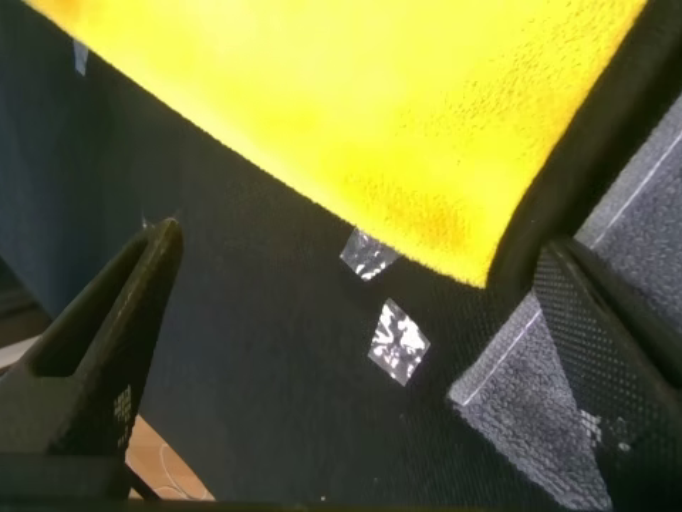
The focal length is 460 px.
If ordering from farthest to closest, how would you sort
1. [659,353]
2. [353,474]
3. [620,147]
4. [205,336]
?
[205,336] → [353,474] → [620,147] → [659,353]

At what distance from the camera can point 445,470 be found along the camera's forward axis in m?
0.165

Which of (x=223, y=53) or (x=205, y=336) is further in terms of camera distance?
(x=205, y=336)

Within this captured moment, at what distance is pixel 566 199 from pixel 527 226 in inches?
0.44

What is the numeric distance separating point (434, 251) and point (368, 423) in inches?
3.36

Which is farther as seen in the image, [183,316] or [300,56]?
[183,316]

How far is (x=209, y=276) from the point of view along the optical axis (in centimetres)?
22.3

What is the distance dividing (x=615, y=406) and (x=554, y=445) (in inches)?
1.81

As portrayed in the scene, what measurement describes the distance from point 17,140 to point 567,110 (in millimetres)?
362

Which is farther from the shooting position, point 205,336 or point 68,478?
point 205,336

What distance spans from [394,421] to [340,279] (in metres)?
0.057

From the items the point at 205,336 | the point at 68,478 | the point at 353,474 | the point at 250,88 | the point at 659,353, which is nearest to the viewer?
the point at 68,478

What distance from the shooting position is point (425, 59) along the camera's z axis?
12.5 centimetres

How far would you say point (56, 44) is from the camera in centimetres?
25.8

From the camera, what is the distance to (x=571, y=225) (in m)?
0.118

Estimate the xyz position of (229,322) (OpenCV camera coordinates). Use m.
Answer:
(-0.055, 0.032, 0.222)

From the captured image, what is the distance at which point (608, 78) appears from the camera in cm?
10.4

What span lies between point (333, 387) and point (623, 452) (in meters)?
0.117

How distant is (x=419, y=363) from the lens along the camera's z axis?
0.160 m

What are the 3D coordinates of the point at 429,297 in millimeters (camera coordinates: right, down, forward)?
(28, 14, 151)

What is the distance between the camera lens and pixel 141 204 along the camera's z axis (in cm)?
24.4

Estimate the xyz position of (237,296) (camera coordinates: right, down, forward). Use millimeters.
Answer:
(-48, 19, 213)

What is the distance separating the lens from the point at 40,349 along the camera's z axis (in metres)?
0.079
